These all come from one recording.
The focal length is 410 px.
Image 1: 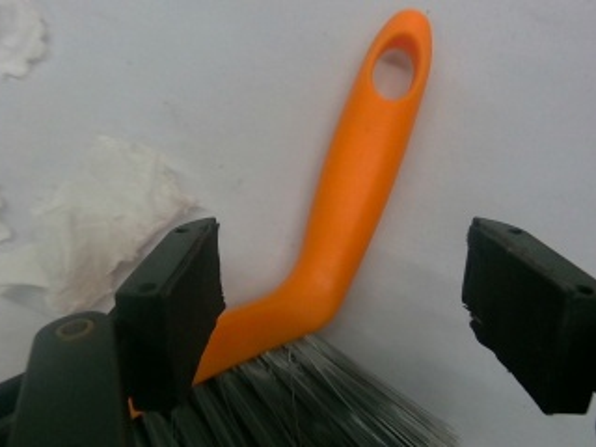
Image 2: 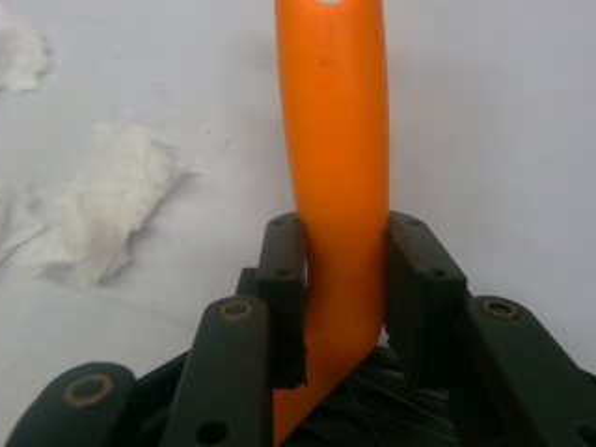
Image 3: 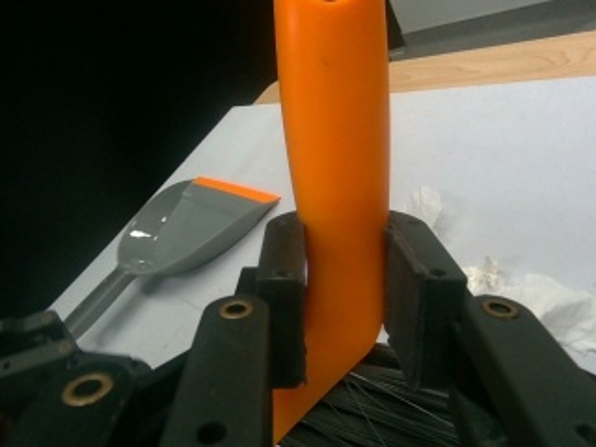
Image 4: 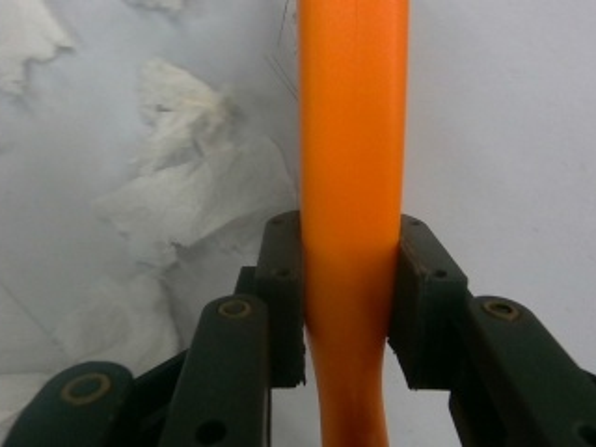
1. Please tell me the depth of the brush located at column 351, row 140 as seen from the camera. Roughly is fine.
I'd estimate 8 centimetres.
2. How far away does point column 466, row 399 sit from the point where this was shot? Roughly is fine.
About 7 centimetres from the camera.
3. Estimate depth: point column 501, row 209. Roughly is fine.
Around 17 centimetres.
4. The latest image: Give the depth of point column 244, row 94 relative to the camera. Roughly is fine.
Its depth is about 16 centimetres.
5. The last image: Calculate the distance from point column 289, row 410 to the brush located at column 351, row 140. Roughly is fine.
Approximately 11 centimetres.
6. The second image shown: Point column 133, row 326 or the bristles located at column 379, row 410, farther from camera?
I think point column 133, row 326.
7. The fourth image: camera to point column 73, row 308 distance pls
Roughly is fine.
I'd say 15 centimetres.
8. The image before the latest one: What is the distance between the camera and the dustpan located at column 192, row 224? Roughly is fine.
Roughly 47 centimetres.
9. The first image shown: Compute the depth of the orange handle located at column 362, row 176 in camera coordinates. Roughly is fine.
13 centimetres.
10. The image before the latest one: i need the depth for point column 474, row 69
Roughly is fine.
Roughly 43 centimetres.
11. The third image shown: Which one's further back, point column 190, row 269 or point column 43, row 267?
I think point column 43, row 267.
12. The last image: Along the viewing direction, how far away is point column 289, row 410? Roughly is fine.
Approximately 15 centimetres.
